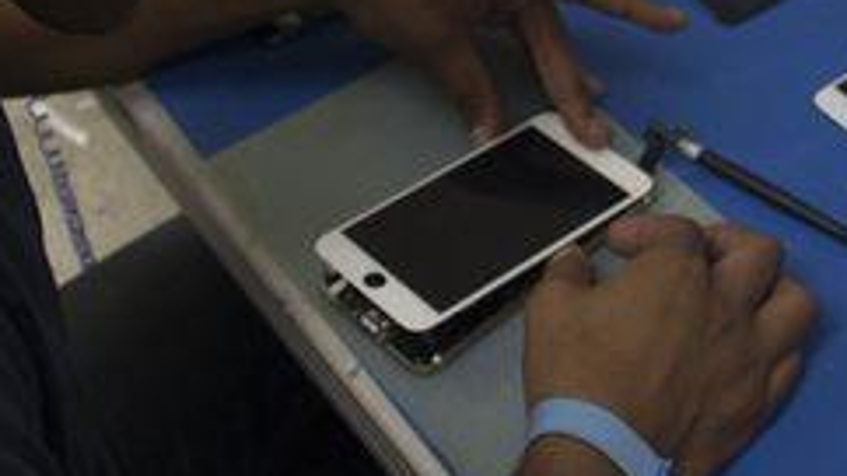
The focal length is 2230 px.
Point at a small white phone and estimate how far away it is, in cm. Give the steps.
Pixel: (481, 222)
Edges: (348, 281), (624, 159)
Apparent size = √((624 - 348)² + (281 - 159)²) = 302 px
Actual size ≈ 15.0 cm
Distance = focal length · actual size / apparent size = 2230 · 15.0 / 302 = 110.8 cm
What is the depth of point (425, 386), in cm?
105.5
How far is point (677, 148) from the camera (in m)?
1.134
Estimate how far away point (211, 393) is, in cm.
124.1
